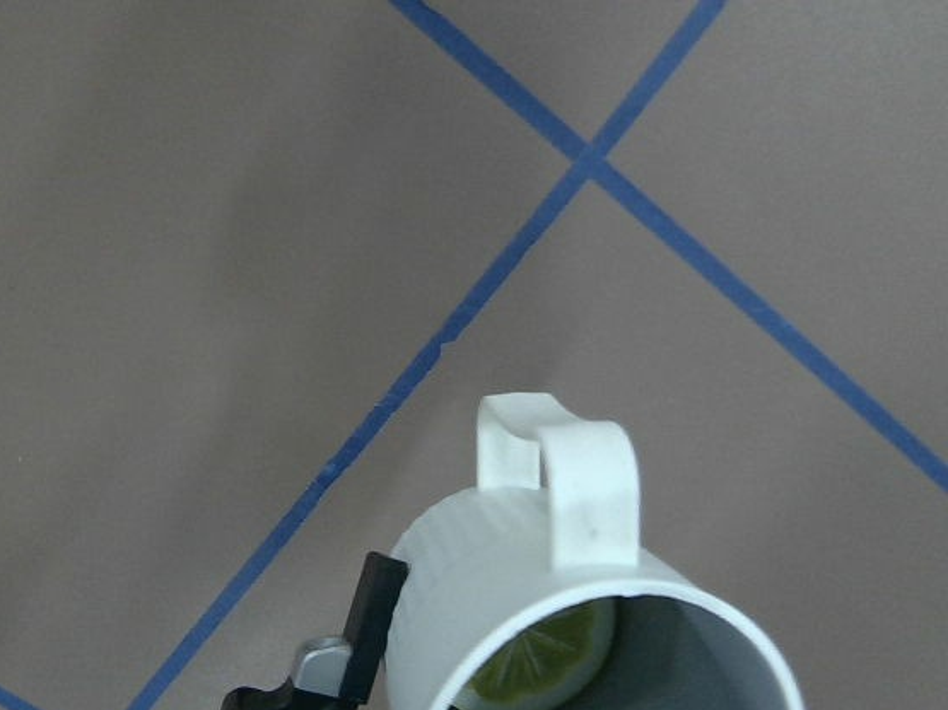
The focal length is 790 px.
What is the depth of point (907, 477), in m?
0.401
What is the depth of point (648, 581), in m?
0.184
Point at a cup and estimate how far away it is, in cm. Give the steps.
Location: (516, 553)
Opposite edges: (397, 606), (731, 606)
Span in the image = 731 − 397 = 334 px
Physical span ≈ 8.3 cm
Distance from the camera = focal length × physical span ÷ span in the image = 790 × 8.3 ÷ 334 = 19.6 cm
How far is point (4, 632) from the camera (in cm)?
40.7
